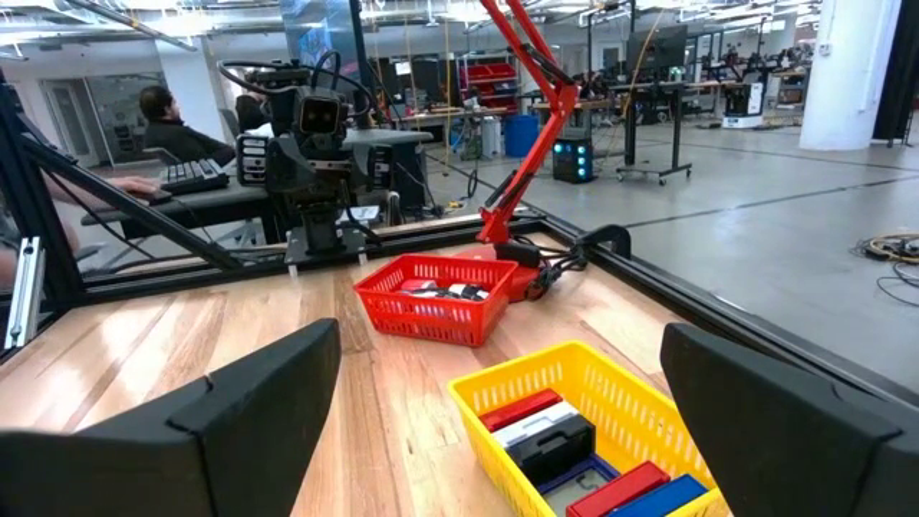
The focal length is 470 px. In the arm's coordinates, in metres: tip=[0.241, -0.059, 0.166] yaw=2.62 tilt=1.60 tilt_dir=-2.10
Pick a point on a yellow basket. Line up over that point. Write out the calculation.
Yellow basket: pixel (633, 415)
Spot straight below the gripper: below the picture
Gap right in the picture ~ 0.093 m
Gap up in the picture ~ 0.159 m
Picture right, in the arm's axes = (cos(yaw), sin(yaw)) = (cos(2.62), sin(2.62)) = (-0.867, 0.498)
Picture up, in the arm's axes = (-sin(yaw), cos(yaw)) = (-0.498, -0.867)
Move = gap right * picture right + gap up * picture up = 0.093 * (-0.867, 0.498) + 0.159 * (-0.498, -0.867) = (-0.160, -0.092) m
Target = tip + move = (0.241, -0.059) + (-0.160, -0.092) = (0.081, -0.151) m
Length of the move = sqrt((-0.160)**2 + (-0.092)**2) = 0.185 m
Lined up before the move (within 0.02 m)? 0.185 >= 0.02, so no
